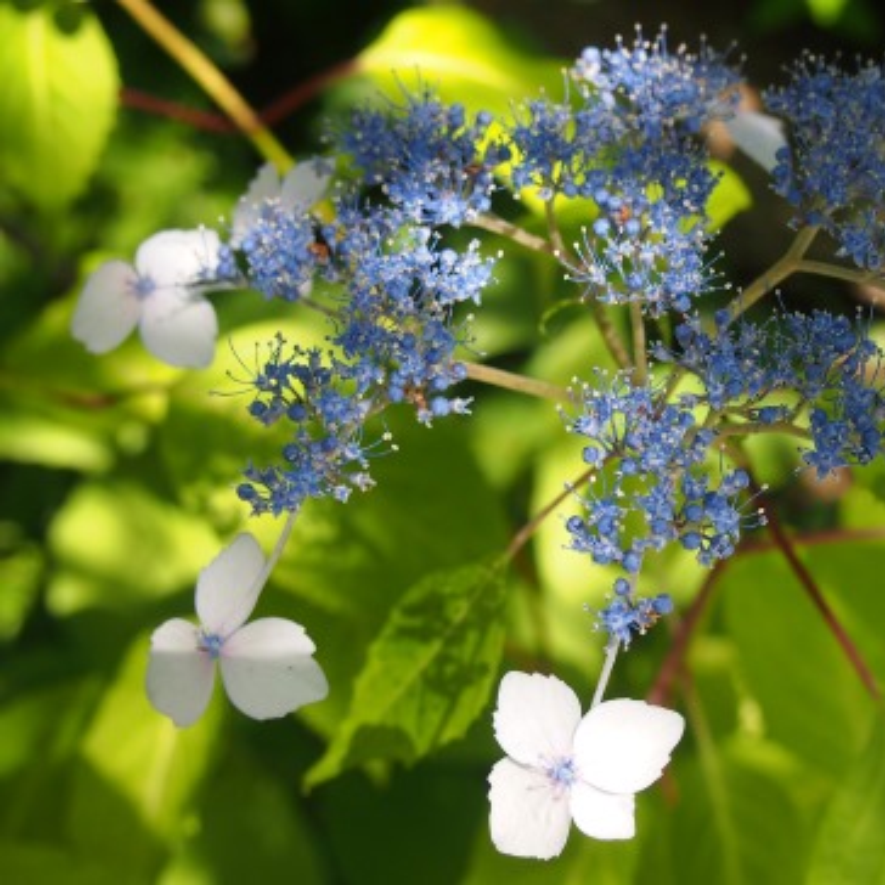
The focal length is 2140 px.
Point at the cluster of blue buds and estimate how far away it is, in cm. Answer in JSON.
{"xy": [628, 280], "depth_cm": 27.4}
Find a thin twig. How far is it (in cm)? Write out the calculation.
Pixel: (823, 606)
Endpoints: (767, 511), (878, 699)
Apparent size = √((878 - 767)² + (699 - 511)²) = 218 px
Actual size ≈ 3.2 cm
Distance from the camera = focal length · actual size / apparent size = 2140 · 3.2 / 218 = 31.4 cm
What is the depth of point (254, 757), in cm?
42.7
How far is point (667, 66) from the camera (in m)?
0.299
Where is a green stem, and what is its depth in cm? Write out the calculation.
Pixel: (514, 382)
Endpoints: (460, 363), (570, 397)
Apparent size = √((570 - 460)² + (397 - 363)²) = 115 px
Actual size ≈ 1.5 cm
Distance from the camera = focal length · actual size / apparent size = 2140 · 1.5 / 115 = 27.9 cm
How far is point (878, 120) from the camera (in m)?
0.291
